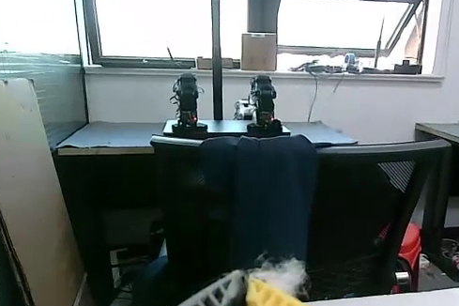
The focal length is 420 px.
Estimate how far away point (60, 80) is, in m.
1.470
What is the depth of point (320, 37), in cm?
182.9
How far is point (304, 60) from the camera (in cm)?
184.3
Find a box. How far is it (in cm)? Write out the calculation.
Location: (259, 46)
Endpoints: (242, 52), (276, 52)
Size in the image = 276 - 242 = 34 px
True size ≈ 13.9 cm
Distance from the camera = focal length * true size / size in the image = 420 * 13.9 / 34 = 171.7 cm
